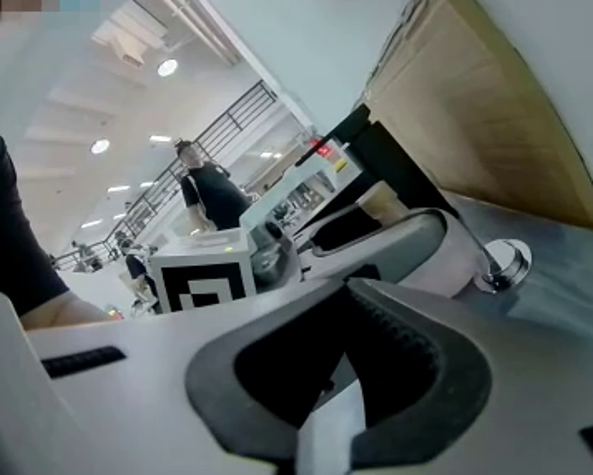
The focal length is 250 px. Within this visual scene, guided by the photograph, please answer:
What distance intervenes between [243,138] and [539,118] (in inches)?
272.69

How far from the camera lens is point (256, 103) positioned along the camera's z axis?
6.04 metres

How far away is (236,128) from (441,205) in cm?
690.2

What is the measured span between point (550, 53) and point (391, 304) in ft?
0.50

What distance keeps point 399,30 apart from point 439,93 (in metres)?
0.07

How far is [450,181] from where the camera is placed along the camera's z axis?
1.083ft

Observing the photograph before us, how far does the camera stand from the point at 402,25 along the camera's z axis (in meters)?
0.14

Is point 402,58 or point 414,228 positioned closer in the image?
point 414,228

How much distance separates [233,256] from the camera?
145mm

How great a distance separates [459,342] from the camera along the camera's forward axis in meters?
0.06

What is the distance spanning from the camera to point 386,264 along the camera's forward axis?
155 mm

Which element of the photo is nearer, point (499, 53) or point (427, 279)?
point (499, 53)

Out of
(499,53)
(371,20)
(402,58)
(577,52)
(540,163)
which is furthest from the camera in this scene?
(371,20)

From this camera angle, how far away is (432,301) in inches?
3.42

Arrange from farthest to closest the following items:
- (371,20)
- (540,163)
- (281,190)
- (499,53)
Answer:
(281,190) → (371,20) → (540,163) → (499,53)

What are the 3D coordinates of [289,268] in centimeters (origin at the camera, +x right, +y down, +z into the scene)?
(-0.5, 2.1, 17.5)

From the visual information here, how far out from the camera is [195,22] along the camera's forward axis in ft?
13.11

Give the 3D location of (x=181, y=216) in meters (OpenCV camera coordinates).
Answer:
(-3.240, -0.471, 7.132)

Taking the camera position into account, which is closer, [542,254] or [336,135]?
[542,254]

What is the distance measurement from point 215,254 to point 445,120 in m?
0.24

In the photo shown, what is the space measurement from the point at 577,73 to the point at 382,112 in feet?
1.13

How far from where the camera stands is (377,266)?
0.15 m

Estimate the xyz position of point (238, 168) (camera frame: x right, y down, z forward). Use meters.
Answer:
(-1.600, -1.779, 6.641)
